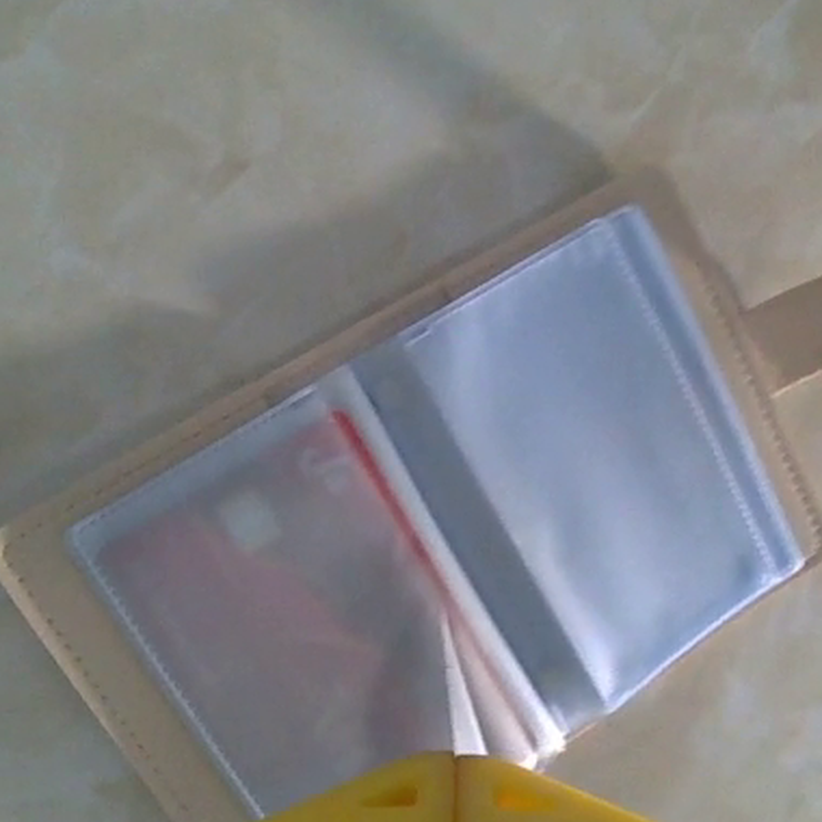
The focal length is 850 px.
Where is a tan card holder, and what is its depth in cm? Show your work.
Location: (470, 520)
Edges: (424, 285), (648, 678)
Size in the image = √((648 − 424)² + (678 − 285)²) = 452 px
Actual size ≈ 10.0 cm
Depth = focal length × actual size / size in the image = 850 × 10.0 / 452 = 18.8 cm
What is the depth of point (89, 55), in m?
0.156
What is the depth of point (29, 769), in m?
0.162
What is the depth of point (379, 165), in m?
0.174
